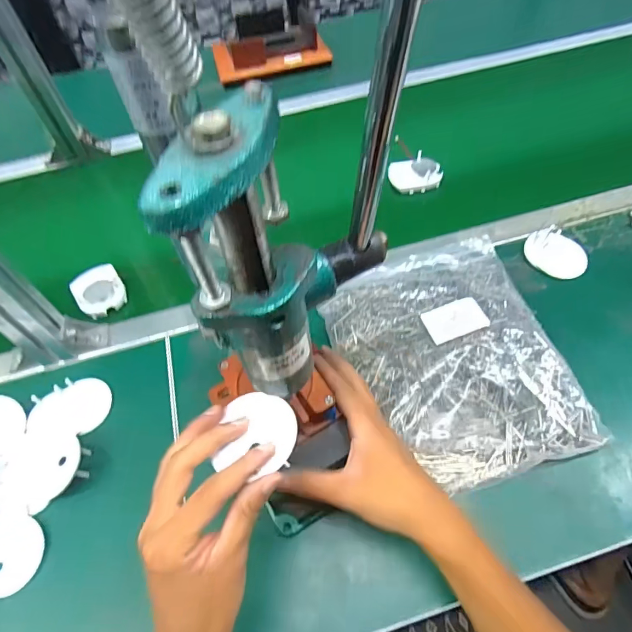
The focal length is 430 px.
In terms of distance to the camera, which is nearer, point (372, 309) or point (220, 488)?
point (220, 488)

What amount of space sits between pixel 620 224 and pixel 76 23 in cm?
199.3

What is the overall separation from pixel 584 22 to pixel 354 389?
2326 millimetres

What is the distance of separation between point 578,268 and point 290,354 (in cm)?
44.8

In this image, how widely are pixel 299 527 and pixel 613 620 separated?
3.181 feet

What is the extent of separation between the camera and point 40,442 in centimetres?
45.0

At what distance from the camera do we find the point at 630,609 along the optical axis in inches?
35.92

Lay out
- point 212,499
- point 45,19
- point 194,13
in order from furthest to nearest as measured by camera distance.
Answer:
1. point 194,13
2. point 45,19
3. point 212,499

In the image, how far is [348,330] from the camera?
47.2 centimetres

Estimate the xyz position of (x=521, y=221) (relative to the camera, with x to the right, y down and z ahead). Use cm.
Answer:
(28.0, -12.9, 57.9)

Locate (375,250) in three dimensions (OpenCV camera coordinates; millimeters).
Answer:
(38, -43, 274)

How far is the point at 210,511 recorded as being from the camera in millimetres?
261

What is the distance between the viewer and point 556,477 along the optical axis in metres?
0.40

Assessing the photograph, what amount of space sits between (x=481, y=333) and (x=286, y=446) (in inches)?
9.62

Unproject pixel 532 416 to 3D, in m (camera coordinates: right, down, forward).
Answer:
(0.205, 0.095, 0.404)

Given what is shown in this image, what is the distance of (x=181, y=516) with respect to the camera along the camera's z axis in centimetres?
25.9

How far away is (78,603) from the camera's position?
1.270 feet

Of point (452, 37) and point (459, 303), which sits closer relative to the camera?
point (459, 303)

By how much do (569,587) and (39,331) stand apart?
1087 millimetres

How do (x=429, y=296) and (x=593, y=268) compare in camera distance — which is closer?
(x=429, y=296)

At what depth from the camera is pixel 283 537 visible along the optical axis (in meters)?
0.38

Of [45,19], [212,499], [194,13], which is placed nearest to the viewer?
[212,499]

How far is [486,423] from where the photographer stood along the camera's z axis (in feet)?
1.34
